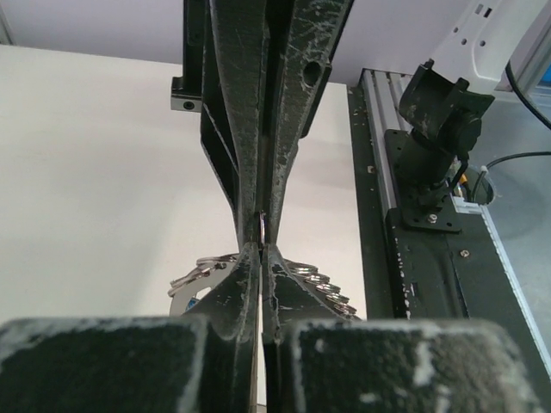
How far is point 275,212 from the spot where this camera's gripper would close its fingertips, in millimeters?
18

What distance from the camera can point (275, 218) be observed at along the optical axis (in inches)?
6.17

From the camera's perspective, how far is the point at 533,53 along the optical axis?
0.669 m

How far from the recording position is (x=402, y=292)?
38.4 centimetres

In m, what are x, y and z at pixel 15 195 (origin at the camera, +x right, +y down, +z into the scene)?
(-0.307, -0.013, 0.427)

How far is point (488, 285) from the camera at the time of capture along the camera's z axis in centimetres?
39.5

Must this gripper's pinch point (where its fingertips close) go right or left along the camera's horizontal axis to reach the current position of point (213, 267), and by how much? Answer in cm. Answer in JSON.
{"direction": "left", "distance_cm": 2.1}

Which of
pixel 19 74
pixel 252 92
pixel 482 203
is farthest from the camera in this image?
pixel 19 74

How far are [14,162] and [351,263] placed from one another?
441 millimetres

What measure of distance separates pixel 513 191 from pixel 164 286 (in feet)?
1.549

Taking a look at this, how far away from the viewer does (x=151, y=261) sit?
38.2 centimetres

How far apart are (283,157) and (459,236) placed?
363mm

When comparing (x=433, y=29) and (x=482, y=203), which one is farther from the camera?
(x=433, y=29)

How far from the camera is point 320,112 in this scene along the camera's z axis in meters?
0.616

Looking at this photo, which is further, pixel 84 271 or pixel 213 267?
pixel 84 271

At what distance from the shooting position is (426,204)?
45.5 centimetres

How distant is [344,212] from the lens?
46.1 cm

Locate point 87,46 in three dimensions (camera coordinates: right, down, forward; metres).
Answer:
(-0.377, -0.322, 0.731)

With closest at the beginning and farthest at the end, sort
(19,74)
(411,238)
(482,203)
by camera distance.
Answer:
(411,238)
(482,203)
(19,74)

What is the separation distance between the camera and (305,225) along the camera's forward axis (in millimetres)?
438

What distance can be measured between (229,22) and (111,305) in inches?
11.69

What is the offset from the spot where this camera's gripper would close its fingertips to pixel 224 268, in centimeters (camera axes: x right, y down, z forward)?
(-1.6, 0.8, 1.0)

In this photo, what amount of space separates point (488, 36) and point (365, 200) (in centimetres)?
22.1

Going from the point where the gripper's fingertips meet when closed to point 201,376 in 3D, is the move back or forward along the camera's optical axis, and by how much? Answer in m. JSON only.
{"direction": "back", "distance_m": 0.115}

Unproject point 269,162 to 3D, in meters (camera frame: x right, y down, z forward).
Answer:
(-0.003, -0.018, 0.153)

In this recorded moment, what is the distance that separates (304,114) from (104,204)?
0.352 m

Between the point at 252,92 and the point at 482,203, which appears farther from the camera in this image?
the point at 482,203
